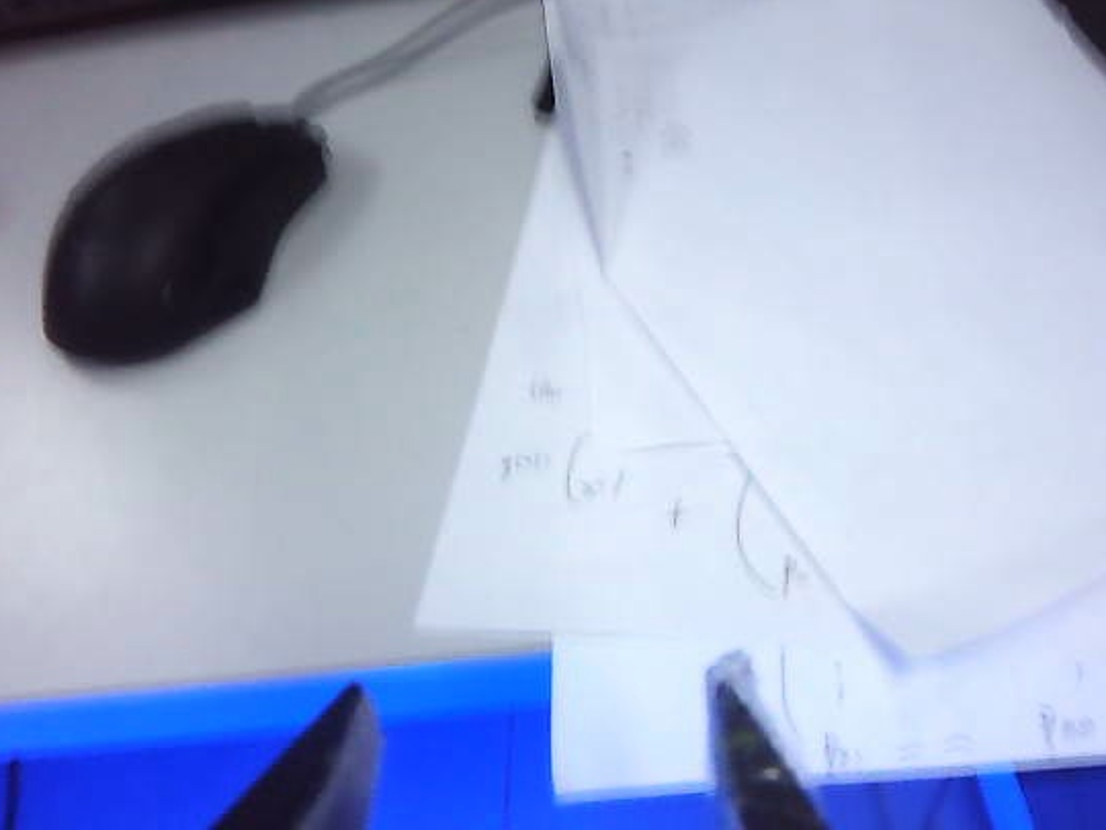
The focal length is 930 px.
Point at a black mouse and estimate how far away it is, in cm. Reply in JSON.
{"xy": [168, 230], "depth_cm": 28.2}
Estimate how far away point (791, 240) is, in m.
0.307
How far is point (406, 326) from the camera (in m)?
0.290
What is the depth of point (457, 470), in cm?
24.8
